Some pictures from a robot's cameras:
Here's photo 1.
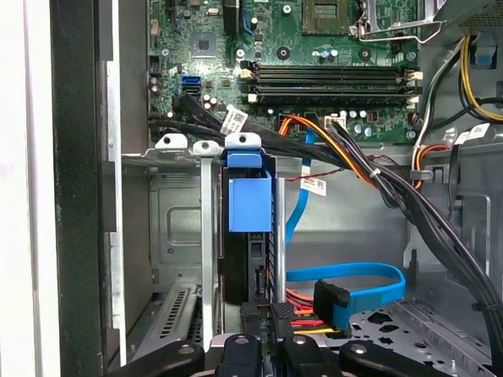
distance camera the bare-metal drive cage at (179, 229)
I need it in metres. 0.314
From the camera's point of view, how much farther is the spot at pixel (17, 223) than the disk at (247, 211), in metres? 0.145
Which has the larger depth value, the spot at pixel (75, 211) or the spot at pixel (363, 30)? spot at pixel (363, 30)
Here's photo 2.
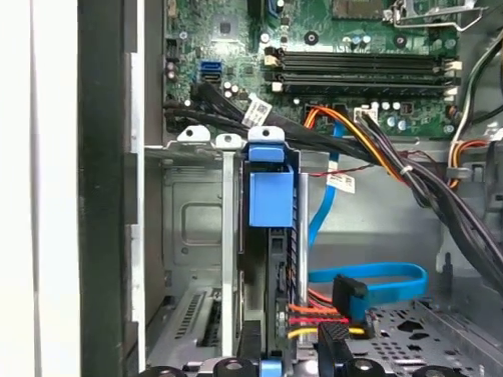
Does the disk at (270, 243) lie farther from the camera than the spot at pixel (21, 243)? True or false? False.
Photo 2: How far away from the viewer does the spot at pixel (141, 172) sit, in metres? 0.182
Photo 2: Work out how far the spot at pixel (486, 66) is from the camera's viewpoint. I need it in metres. 0.336
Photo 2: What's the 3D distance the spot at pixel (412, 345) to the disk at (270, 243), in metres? 0.152
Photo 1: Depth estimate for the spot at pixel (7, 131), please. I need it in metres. 0.307
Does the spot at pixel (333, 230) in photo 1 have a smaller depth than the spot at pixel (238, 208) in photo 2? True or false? False.
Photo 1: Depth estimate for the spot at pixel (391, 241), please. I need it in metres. 0.334
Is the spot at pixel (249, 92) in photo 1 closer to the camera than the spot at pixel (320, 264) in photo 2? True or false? True.
